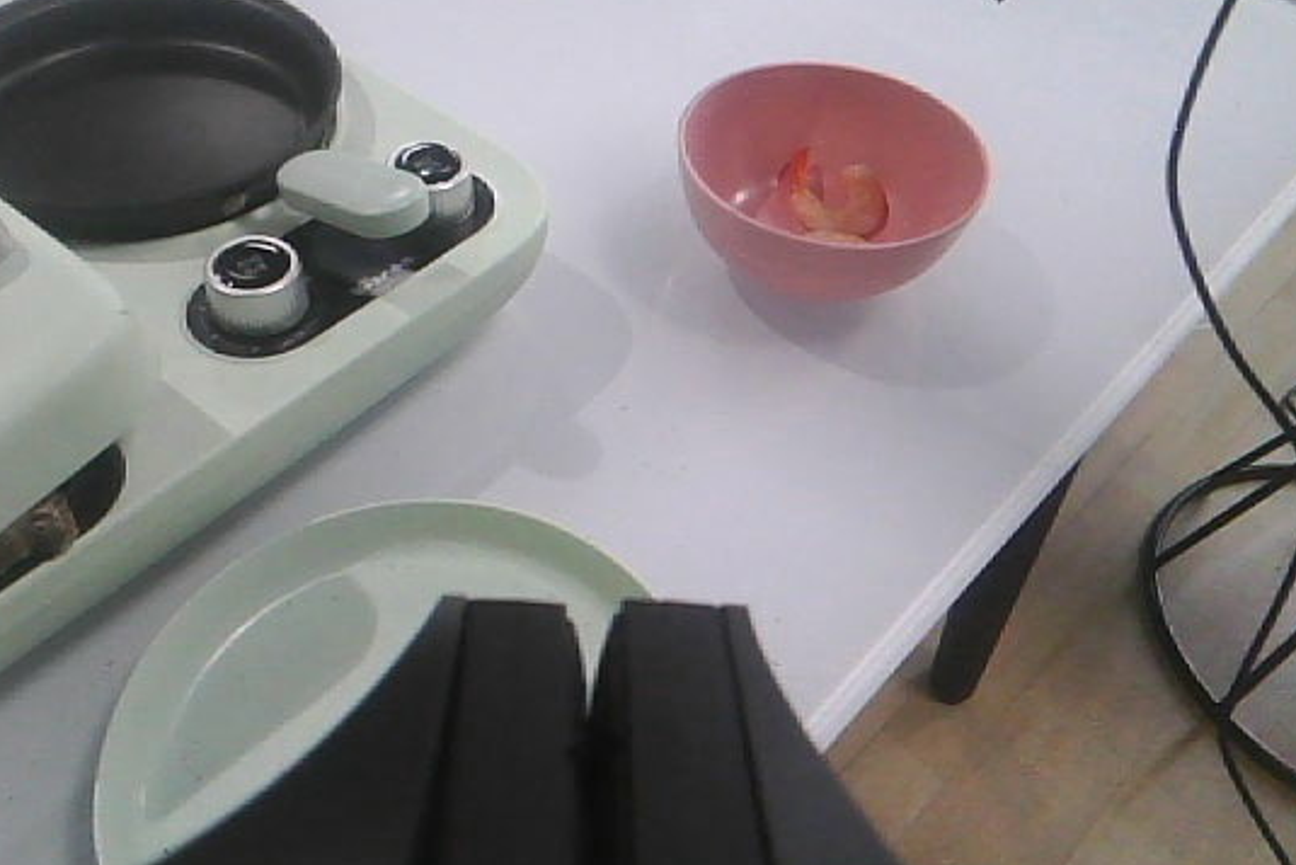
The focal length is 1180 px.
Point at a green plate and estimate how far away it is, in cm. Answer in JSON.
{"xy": [231, 691], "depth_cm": 38.5}
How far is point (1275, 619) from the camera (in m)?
1.423
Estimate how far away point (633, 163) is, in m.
0.599
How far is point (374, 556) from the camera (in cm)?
42.0
